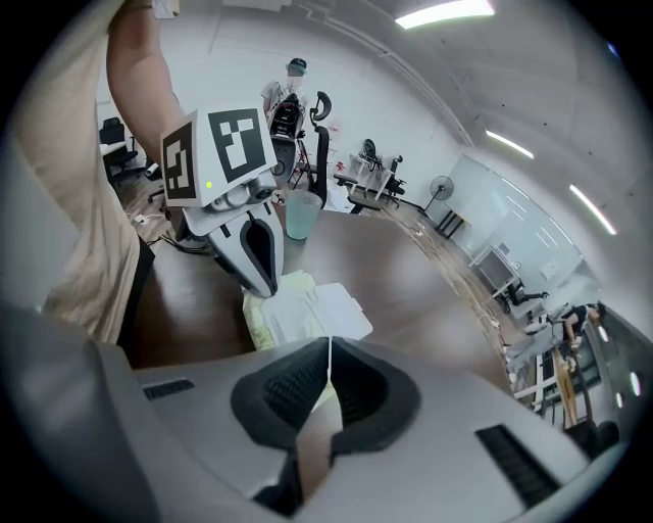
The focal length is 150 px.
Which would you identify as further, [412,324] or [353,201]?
[353,201]

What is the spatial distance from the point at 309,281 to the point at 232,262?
4.57 inches

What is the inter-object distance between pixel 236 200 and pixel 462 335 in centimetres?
55.8

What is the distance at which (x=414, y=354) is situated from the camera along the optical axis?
0.251 metres

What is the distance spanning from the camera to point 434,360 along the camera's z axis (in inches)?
9.92

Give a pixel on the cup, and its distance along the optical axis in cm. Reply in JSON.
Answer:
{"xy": [303, 214], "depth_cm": 32.2}

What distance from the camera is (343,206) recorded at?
1.249 meters

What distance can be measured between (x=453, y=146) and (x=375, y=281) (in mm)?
5763

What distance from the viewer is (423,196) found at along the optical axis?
442.8 centimetres

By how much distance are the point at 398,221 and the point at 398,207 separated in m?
1.051

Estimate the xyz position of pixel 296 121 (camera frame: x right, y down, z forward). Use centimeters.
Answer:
(-35.7, -149.9, 127.3)

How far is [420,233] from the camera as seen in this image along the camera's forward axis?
10.110ft

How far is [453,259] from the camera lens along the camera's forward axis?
2819 mm

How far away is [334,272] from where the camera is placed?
1.101ft

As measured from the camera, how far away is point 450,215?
3767 mm

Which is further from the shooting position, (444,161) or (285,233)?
(444,161)

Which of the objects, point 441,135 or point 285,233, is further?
point 441,135

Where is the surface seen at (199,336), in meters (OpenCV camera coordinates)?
(-0.182, 0.103, 0.164)

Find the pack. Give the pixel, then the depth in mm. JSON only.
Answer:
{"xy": [291, 312], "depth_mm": 178}
